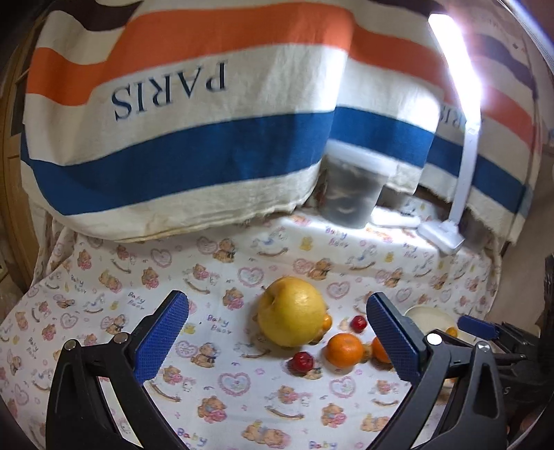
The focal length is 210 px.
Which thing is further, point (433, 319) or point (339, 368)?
point (433, 319)

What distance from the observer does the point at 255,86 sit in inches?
6.69

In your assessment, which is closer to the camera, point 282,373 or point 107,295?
point 282,373

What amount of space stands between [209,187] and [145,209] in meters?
0.08

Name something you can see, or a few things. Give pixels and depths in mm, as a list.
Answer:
- big yellow fruit (292, 317): 218 mm

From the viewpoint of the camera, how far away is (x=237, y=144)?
0.19 meters

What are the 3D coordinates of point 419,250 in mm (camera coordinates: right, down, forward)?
(229, 31, 284)

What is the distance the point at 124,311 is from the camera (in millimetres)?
230

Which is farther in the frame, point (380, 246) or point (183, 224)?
point (380, 246)

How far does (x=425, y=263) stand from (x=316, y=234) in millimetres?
210

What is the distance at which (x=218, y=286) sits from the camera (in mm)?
289

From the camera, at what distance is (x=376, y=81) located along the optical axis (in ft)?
0.77

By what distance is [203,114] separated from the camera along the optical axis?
175 millimetres

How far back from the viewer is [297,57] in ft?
0.52

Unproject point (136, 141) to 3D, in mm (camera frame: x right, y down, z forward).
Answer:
(-141, -91, 168)

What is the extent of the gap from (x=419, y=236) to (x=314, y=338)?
0.25m

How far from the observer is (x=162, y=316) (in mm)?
80

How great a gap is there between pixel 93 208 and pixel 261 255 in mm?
223
